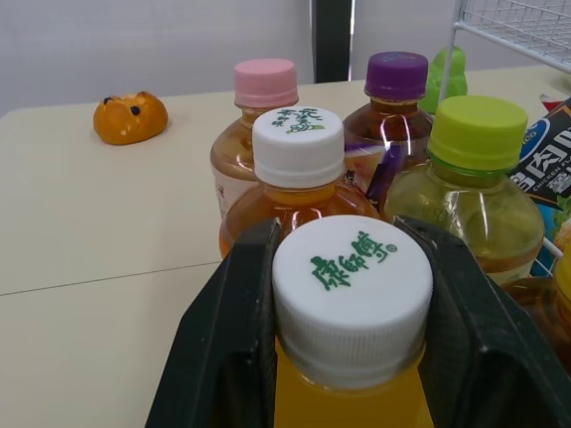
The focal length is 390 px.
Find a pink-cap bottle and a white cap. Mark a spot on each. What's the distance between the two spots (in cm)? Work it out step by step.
Pink-cap bottle: at (264, 81), depth ≈ 17.3 cm
White cap: at (353, 318), depth ≈ 6.6 cm
Difference in the image plane ≈ 7.4 cm
Depth difference = 17.3 - 6.6 = 10.7 cm
Distance = √(difference in the image plane² + depth difference²) = √(7.4² + 10.7²) = 13.0 cm
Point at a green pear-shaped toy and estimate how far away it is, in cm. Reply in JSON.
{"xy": [458, 87], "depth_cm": 49.6}
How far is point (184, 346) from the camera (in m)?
0.060
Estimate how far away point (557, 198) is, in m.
0.228
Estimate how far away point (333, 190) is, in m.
0.128
